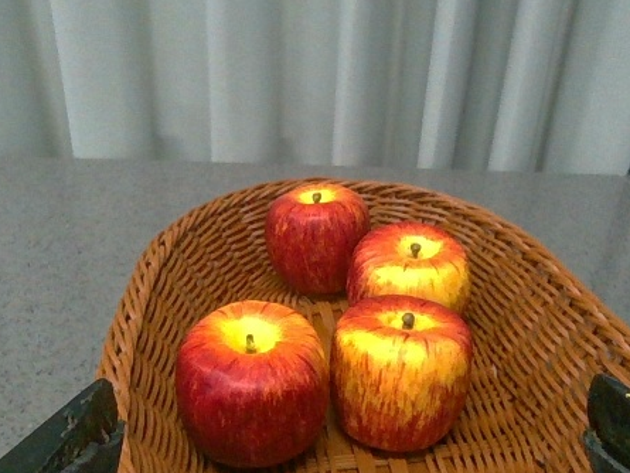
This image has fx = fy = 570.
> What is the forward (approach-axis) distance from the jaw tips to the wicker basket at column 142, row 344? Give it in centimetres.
~13.5 centimetres
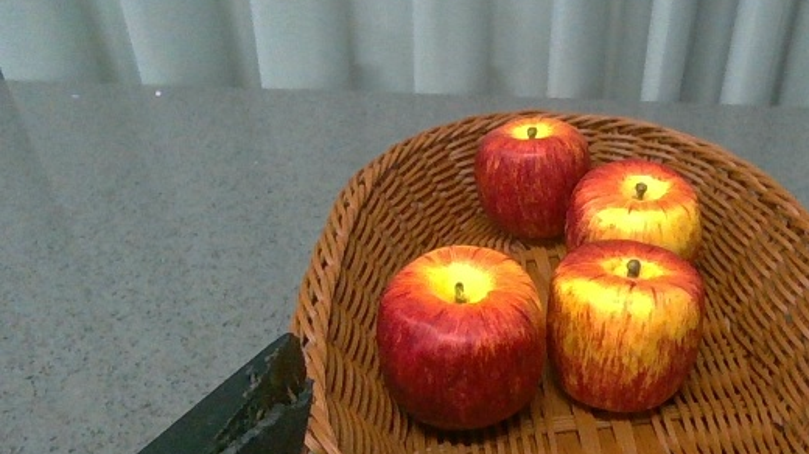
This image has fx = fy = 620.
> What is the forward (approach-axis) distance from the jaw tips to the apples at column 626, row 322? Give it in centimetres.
~10.9 centimetres
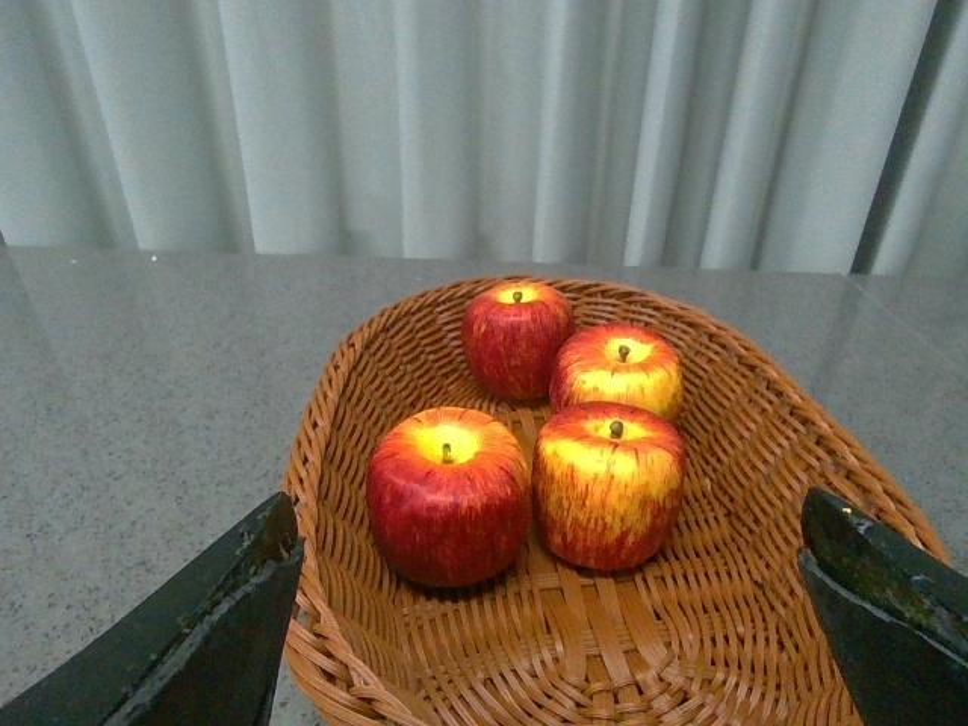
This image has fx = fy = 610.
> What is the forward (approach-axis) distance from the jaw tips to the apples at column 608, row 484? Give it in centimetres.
~10.8 centimetres
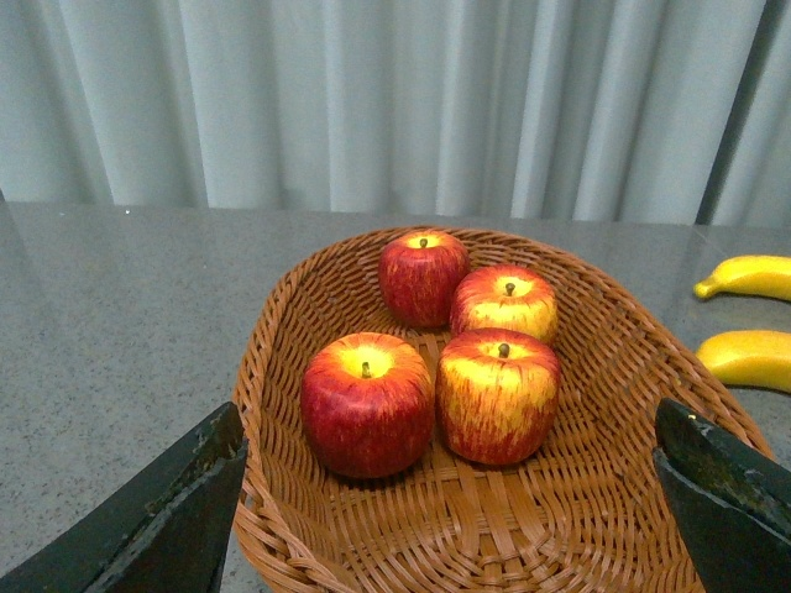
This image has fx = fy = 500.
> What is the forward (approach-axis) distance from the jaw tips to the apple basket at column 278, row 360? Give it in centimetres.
~15.0 centimetres
